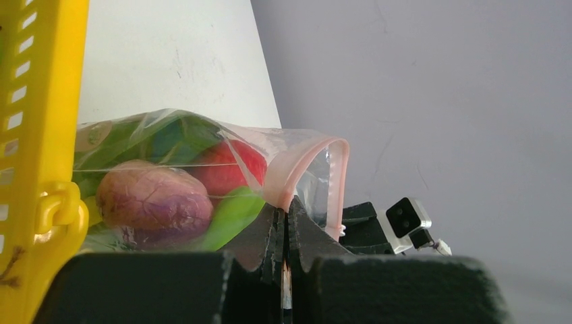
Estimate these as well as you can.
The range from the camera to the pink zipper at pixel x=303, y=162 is 5.5in.
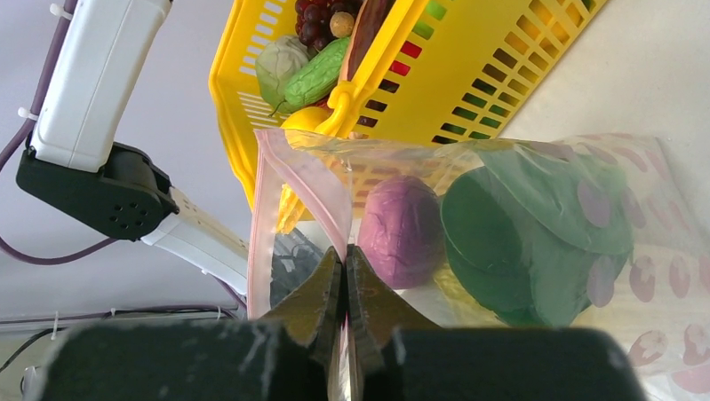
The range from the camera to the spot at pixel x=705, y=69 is 12.3in.
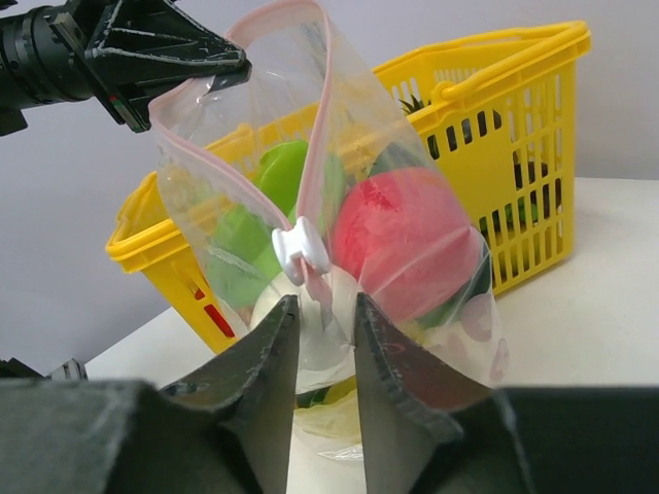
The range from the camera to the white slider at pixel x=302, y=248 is 5.7in.
